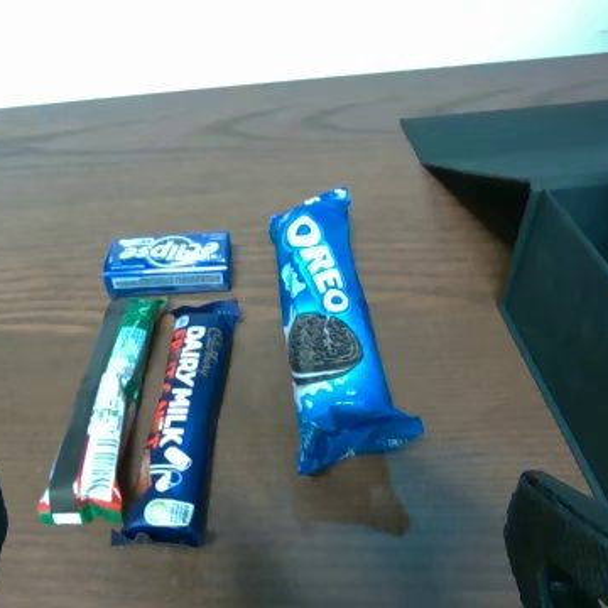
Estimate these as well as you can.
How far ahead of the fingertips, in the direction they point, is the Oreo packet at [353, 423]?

4.5 inches.

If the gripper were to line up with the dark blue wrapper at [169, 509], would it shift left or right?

Left.

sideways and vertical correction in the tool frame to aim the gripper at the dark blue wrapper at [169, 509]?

1.3 inches to the left, 4.0 inches down.

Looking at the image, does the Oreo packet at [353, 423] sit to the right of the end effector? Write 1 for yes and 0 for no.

1

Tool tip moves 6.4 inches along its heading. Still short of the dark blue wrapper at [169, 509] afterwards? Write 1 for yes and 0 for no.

0

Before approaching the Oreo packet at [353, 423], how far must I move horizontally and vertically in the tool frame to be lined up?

1.7 inches to the right, 2.9 inches down.

